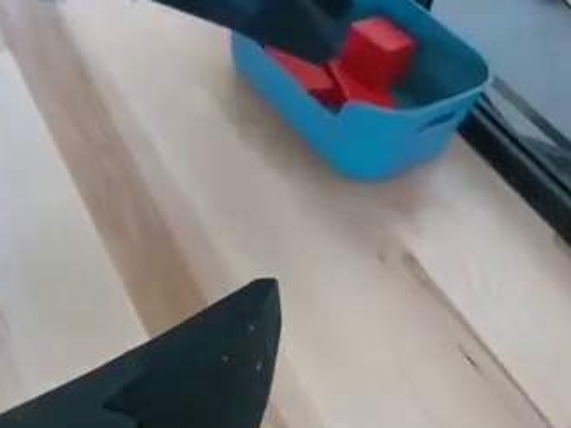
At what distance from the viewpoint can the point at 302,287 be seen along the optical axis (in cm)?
26.3

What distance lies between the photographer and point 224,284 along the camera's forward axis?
0.851ft

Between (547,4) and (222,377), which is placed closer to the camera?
(222,377)

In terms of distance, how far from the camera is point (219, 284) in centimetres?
25.9

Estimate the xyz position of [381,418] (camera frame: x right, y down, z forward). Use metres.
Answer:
(0.039, 0.082, 0.226)

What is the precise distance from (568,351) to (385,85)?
191 mm

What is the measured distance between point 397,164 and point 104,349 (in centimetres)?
17.5

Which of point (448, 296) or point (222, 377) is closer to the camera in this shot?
point (222, 377)

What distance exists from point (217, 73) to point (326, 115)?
0.09 m

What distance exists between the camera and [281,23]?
216 mm

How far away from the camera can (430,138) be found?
0.31 metres

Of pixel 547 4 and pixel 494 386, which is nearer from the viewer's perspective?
pixel 494 386

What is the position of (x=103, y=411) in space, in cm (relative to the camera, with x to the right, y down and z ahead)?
(-1.8, 2.0, 6.2)

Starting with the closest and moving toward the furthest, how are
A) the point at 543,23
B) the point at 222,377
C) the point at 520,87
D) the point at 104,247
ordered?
the point at 222,377 → the point at 104,247 → the point at 520,87 → the point at 543,23

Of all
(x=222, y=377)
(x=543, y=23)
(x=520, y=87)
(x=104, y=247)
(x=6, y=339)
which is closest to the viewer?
(x=222, y=377)

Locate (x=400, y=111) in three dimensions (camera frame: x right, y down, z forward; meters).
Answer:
(0.059, -0.052, 0.284)

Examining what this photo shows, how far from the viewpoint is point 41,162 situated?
292 millimetres

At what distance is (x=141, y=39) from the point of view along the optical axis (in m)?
0.37

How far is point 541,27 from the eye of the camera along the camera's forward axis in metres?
2.30

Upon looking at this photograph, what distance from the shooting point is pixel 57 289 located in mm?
248

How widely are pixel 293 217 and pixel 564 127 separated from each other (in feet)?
5.95

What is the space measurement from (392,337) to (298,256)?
0.06 m

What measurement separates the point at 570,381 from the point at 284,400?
0.13m
